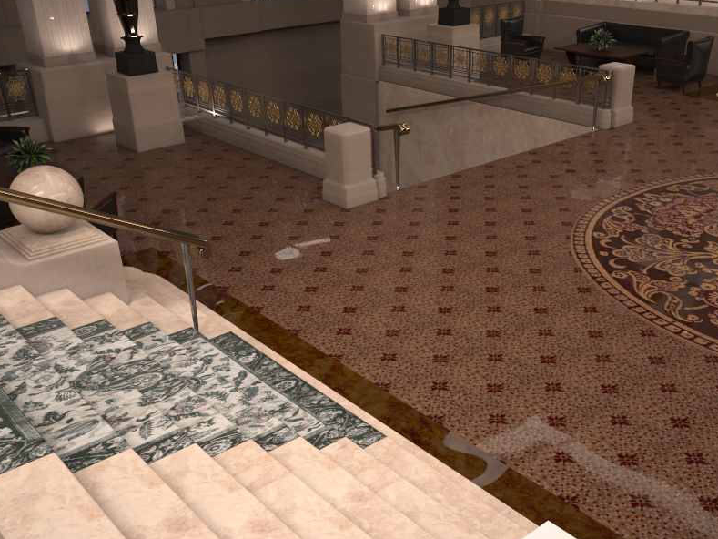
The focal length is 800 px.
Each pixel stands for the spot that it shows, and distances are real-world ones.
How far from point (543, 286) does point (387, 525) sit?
3.73 metres

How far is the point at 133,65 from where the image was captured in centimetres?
1089

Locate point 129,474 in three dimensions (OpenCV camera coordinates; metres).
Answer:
(-0.99, 0.89, 3.45)

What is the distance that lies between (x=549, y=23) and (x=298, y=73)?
7.85 meters

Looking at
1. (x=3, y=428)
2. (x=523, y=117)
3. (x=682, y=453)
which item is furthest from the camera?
(x=523, y=117)

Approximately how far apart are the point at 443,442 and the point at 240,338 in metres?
1.83

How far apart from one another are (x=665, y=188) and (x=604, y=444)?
202 inches

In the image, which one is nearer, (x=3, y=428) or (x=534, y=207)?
(x=3, y=428)

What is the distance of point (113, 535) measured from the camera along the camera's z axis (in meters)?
2.91

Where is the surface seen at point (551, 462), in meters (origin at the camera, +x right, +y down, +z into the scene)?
(1.15, 1.15, 4.68)

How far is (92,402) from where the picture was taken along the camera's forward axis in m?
4.21

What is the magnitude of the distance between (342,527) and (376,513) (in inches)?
11.8

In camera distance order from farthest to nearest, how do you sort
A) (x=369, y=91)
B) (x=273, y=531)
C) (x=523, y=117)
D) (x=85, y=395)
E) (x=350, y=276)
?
(x=369, y=91), (x=523, y=117), (x=350, y=276), (x=85, y=395), (x=273, y=531)

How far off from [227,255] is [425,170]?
7528 millimetres

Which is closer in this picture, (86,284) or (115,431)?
(115,431)

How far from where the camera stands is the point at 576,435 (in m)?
4.92

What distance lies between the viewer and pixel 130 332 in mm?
5444

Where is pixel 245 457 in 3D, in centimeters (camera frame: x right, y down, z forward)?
(-56, 93, 393)

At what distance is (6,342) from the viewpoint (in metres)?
4.59

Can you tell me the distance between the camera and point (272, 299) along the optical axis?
686cm

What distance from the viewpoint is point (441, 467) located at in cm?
468

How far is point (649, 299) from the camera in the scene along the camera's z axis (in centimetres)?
661

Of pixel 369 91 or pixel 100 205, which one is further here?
pixel 369 91
